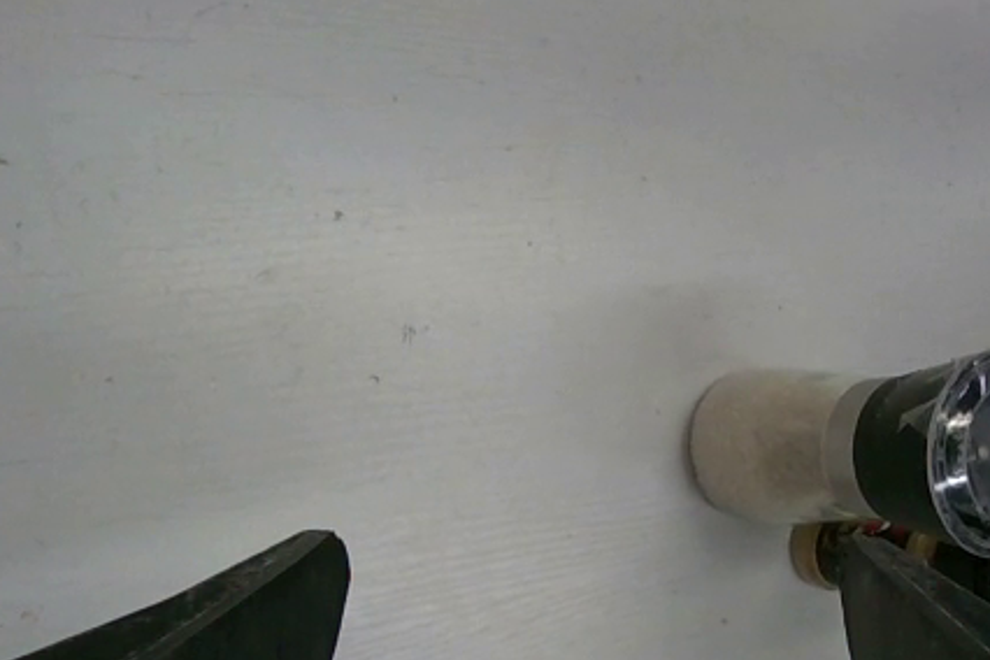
Operator: For alignment with the shaker at (791, 449), what lateral step should the arm take (inches)?
Robot: right 2.5
Operator: What's the camera's distance to the shaker at (791, 449) (inches)? Just the number.
Robot: 12.7
